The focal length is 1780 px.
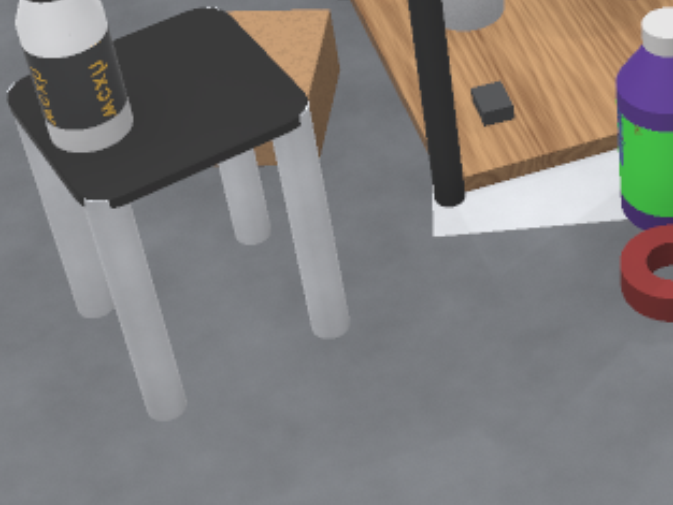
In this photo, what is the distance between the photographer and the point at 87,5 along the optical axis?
892mm

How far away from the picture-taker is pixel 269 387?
1.024 metres

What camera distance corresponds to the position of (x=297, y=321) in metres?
1.060

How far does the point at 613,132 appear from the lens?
1126mm
